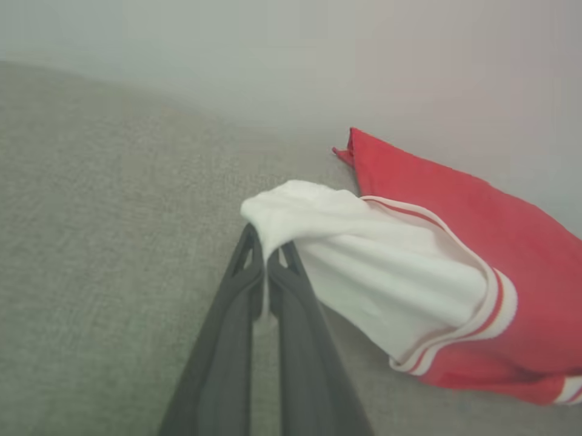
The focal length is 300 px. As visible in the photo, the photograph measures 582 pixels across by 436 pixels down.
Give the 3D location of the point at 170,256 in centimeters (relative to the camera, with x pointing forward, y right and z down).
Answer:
(16.1, -6.7, 2.1)

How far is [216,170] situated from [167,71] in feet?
0.88

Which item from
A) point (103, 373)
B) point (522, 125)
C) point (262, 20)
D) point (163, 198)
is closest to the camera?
point (103, 373)

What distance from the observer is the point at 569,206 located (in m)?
0.46

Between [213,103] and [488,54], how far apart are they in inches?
13.65

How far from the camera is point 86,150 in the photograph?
0.19 metres

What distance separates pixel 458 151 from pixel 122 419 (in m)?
0.46

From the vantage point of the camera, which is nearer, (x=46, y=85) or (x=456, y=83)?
(x=46, y=85)

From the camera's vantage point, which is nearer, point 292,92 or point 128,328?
point 128,328

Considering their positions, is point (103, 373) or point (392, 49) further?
point (392, 49)

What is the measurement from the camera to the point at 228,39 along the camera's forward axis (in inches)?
13.81

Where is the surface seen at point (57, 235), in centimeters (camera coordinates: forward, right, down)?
(14.8, -12.4, 0.9)

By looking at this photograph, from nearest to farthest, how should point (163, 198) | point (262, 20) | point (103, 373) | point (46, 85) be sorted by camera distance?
point (103, 373) → point (163, 198) → point (46, 85) → point (262, 20)

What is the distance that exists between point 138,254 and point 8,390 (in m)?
0.07

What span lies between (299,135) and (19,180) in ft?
1.11

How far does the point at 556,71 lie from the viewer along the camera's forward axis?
328 mm

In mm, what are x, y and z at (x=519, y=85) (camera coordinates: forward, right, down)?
(345, 268, -156)

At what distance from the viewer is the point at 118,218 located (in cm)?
16.5

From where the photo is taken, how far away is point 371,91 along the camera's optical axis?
0.37 metres

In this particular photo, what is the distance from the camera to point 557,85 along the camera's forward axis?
33.9 cm

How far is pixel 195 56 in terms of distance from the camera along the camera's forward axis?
1.216ft

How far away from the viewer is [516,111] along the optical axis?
36.7cm

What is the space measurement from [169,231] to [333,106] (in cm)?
30.3
